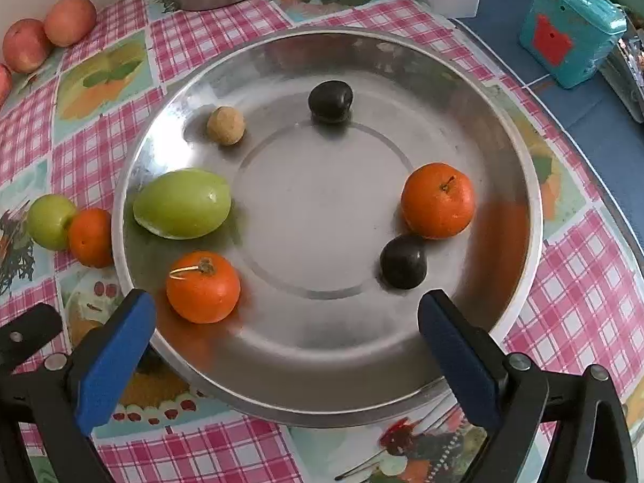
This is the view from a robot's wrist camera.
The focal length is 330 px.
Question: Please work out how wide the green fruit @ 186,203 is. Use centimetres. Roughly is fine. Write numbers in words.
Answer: Four centimetres

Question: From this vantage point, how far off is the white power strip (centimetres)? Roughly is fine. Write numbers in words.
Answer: Twenty-three centimetres

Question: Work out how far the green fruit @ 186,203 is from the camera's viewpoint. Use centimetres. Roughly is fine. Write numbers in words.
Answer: Sixteen centimetres

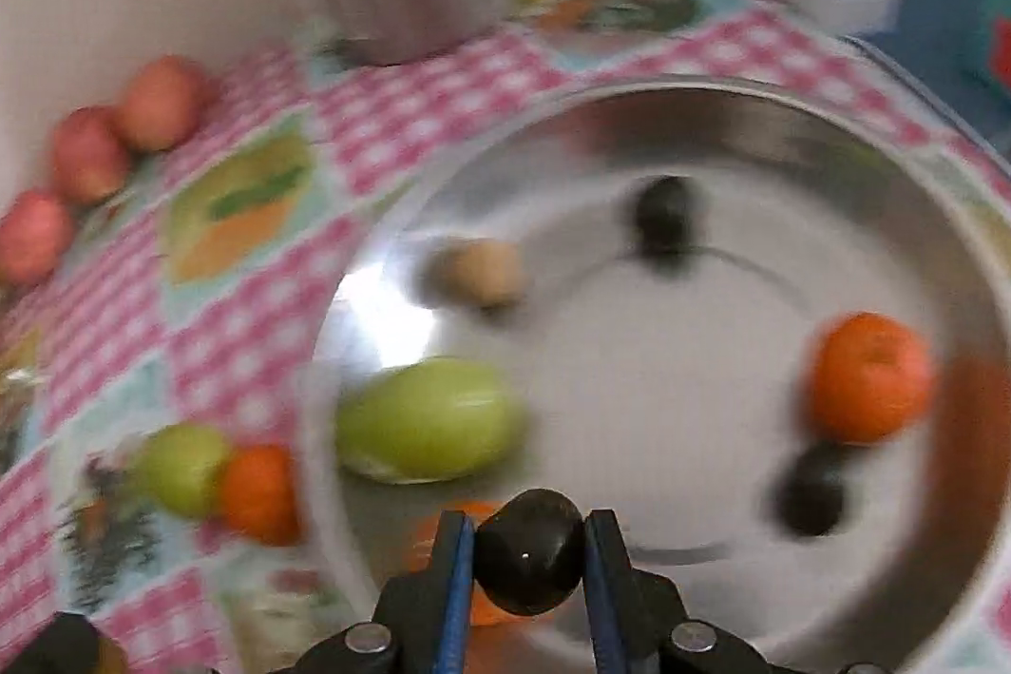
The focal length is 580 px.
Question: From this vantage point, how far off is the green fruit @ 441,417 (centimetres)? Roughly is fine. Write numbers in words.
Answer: Seventeen centimetres

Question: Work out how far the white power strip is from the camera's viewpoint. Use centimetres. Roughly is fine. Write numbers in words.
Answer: Twenty-two centimetres

